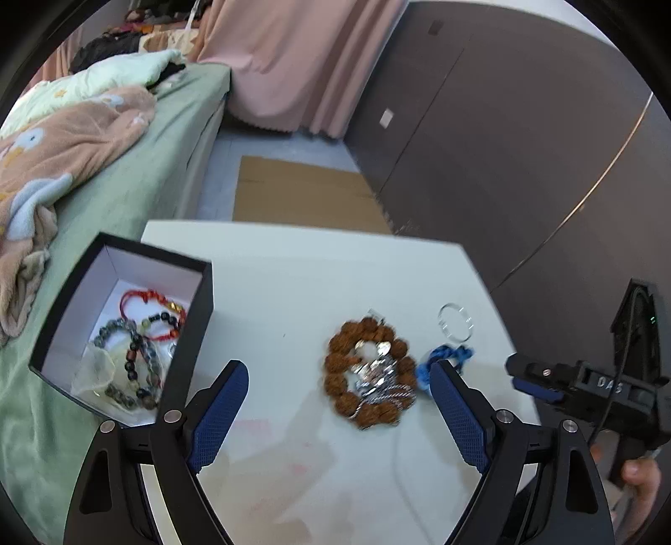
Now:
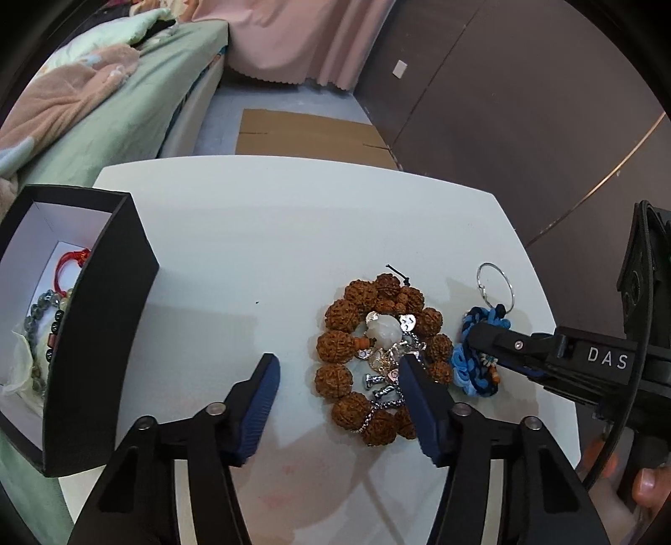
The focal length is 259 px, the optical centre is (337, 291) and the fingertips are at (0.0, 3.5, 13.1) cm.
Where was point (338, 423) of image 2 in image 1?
[339, 411]
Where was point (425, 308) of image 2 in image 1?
[396, 338]
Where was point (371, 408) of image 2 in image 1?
[360, 402]
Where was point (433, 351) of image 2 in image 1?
[402, 366]
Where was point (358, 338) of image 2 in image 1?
[351, 357]
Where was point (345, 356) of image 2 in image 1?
[343, 369]
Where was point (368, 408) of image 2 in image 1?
[358, 401]
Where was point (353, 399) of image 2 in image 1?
[348, 395]
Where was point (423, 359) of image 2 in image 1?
[395, 372]
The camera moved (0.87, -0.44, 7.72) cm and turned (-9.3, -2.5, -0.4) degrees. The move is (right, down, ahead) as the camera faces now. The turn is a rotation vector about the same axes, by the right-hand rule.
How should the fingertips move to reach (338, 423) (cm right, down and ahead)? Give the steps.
In image 1: (339, 411)
Lens distortion: small
Corrected for the turn = (339, 411) rotated by (9.3, 2.5, 0.4) degrees = (349, 363)
Disparity in y = 363 − 423 = -60 px
Pixels from centre = 363 − 291 = 72 px
Depth = (focal length × move down − pixels from centre × move ahead) / disparity = (259 × (-0.44) − 72 × 7.72) / (-60) = (-113.96 − 555.84) / (-60) = -669.8 / (-60) = 11.2 cm
Right of the camera ≈ 0.0 cm
Down from the camera ≈ 6.3 cm
From the fingertips = (right, down, depth) − fingertips = (0.0, 6.3, 11.2) − (0.0, 3.5, 13.1) = (0.0, 2.8, -1.9) cm
Between the fingers? no
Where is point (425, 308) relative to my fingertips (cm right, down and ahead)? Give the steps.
In image 1: (396, 338)
Lens distortion: too large to triangulate
Estimated depth ≈ 15.6 cm
Right of the camera ≈ 5.5 cm
Down from the camera ≈ 1.1 cm
From the fingertips = (right, down, depth) − fingertips = (5.5, 1.1, 15.6) − (0.0, 3.5, 13.1) = (5.5, -2.4, 2.5) cm
Between the fingers? no
